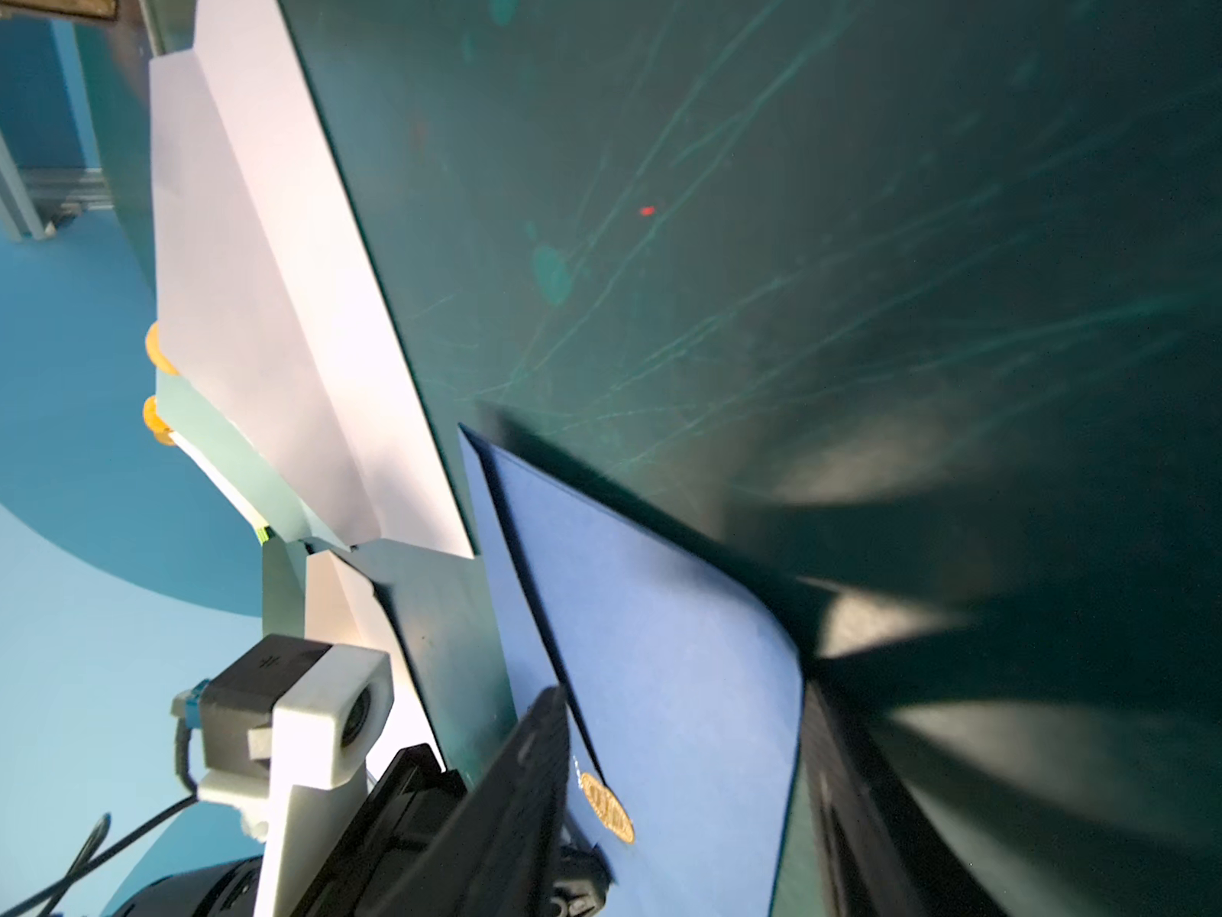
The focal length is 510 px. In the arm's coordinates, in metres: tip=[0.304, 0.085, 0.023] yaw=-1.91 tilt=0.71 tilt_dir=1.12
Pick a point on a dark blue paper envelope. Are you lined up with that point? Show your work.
Dark blue paper envelope: at (670, 654)
Spot straight below the gripper: (726, 669)
Offset right in the image ≈ -0.016 m
Offset up in the image ≈ -0.007 m (as if seen from straight overhead; perspective puts the point's pixel above the landing spot)
Image right, in the arm's axes = (cos(yaw), sin(yaw)) = (cos(-1.91), sin(-1.91)) = (-0.333, -0.943)
Image up, in the arm's axes = (-sin(yaw), cos(yaw)) = (0.943, -0.333)
Move = offset right × image right + offset up × image up = -0.016 × (-0.333, -0.943) + (-0.007) × (0.943, -0.333) = (-0.001, 0.017) m
Goal = tip + move = (0.304, 0.085) + (-0.001, 0.017) = (0.303, 0.102) m
Length of the move = √((-0.001)² + 0.017²) = 0.017 m
Lined up (within 0.02 m)? 0.017 < 0.02, so yes
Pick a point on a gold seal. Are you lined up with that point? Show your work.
Gold seal: at (609, 810)
Spot straight below the gripper: (726, 669)
Offset right in the image ≈ -0.045 m
Offset up in the image ≈ -0.090 m
Image right, in the arm's axes = (cos(yaw), sin(yaw)) = (cos(-1.91), sin(-1.91)) = (-0.333, -0.943)
Image up, in the arm's axes = (-sin(yaw), cos(yaw)) = (0.943, -0.333)
Move = offset right × image right + offset up × image up = -0.045 × (-0.333, -0.943) + (-0.090) × (0.943, -0.333) = (-0.070, 0.072) m
Goal = tip + move = (0.304, 0.085) + (-0.070, 0.072) = (0.234, 0.157) m
Length of the move = √((-0.070)² + 0.072²) = 0.100 m
Lined up (within 0.02 m)? 0.100 ≥ 0.02, so no
